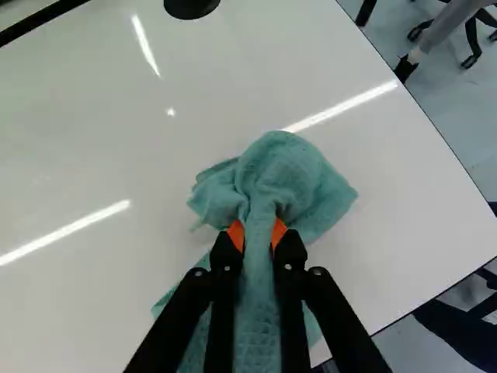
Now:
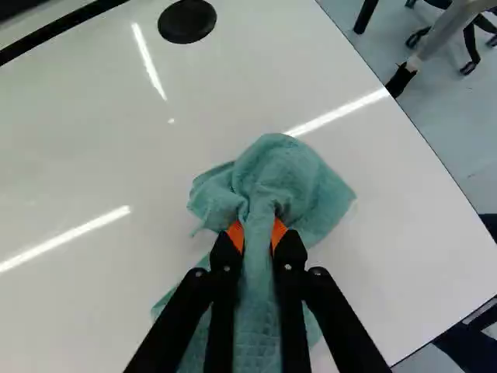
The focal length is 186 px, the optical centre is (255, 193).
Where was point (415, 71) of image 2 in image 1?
[417, 63]
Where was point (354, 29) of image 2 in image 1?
[356, 22]
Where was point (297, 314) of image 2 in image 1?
on the gripper
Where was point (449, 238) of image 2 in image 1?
[448, 207]
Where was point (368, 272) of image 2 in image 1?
[368, 238]
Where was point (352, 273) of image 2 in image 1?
[353, 240]
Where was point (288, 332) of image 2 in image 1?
on the gripper
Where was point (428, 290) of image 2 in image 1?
[427, 256]
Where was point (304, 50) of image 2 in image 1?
[306, 27]
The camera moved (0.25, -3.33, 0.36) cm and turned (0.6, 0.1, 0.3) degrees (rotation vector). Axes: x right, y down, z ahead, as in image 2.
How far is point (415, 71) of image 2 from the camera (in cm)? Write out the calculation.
In image 1: (417, 63)
Lens distortion: too large to triangulate
Depth by eye ≈ 104.1 cm
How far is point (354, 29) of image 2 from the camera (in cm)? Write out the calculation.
In image 1: (356, 22)
Lens distortion: small
With the camera's turn undone = (356, 22) rotated by (-0.6, -0.1, -0.3) degrees = (354, 25)
Shift in y = 25 - 29 = -4 px, too small to triangulate
Depth by eye ≈ 125.1 cm
